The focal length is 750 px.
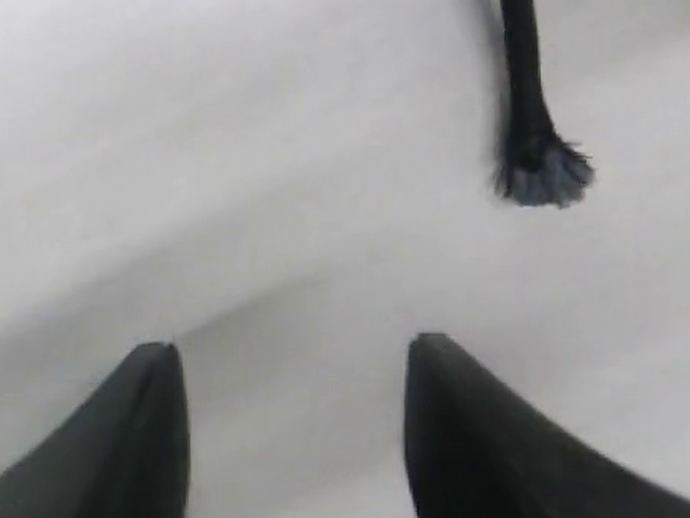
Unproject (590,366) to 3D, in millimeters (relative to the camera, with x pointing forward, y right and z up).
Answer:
(207, 65, -28)

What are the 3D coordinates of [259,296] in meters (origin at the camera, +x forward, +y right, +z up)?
(0.184, -0.021, -0.009)

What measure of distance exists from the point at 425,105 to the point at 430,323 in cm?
5.5

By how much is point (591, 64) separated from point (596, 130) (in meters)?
0.016

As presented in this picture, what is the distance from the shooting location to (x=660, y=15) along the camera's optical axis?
0.183m

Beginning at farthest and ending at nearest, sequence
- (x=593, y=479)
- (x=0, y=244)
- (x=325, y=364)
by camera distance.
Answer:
(x=325, y=364) > (x=0, y=244) > (x=593, y=479)

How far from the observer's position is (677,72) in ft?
0.616

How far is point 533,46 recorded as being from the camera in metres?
0.176

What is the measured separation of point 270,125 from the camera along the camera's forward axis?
0.564 feet

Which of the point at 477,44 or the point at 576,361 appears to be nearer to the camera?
the point at 477,44

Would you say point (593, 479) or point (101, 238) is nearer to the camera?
point (593, 479)

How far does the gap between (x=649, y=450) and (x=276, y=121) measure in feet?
0.453

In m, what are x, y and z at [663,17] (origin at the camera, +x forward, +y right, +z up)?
(0.183, 0.075, 0.057)

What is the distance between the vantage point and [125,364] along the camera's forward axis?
0.105 metres

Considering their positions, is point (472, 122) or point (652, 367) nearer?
point (472, 122)

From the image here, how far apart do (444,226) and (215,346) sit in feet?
0.210

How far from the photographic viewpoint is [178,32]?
162mm

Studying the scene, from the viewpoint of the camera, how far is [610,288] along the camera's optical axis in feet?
0.661

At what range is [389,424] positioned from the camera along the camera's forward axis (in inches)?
7.89

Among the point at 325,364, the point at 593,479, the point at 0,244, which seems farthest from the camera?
the point at 325,364

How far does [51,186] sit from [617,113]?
0.447 ft

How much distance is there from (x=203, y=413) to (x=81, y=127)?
0.077 metres

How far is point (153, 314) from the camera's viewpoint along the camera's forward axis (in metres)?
0.180
